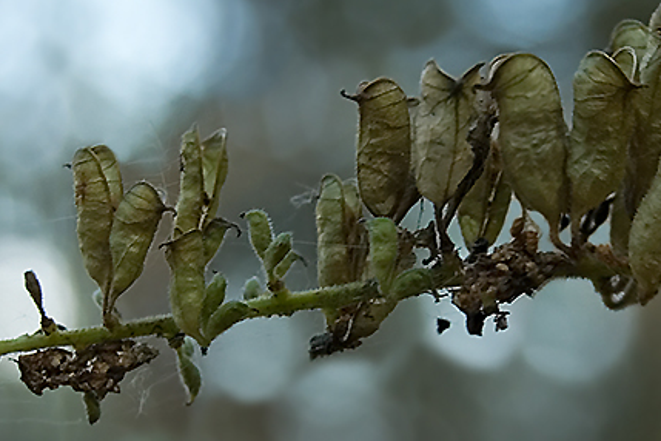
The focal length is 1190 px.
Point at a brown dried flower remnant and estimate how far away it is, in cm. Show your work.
Position in the image: (83, 367)
Edge pixels: (20, 375), (156, 355)
Apparent size = √((156 - 20)² + (375 - 355)²) = 137 px
Actual size ≈ 1.1 cm
Depth = focal length × actual size / apparent size = 1190 × 1.1 / 137 = 9.6 cm
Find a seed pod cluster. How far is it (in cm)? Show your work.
Position in the image: (113, 224)
Edge pixels: (104, 147), (116, 323)
Apparent size = √((116 - 104)² + (323 - 147)²) = 176 px
Actual size ≈ 1.5 cm
Depth = focal length × actual size / apparent size = 1190 × 1.5 / 176 = 10.1 cm
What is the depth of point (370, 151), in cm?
10.0
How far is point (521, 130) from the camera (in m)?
0.096
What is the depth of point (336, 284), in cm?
10.3
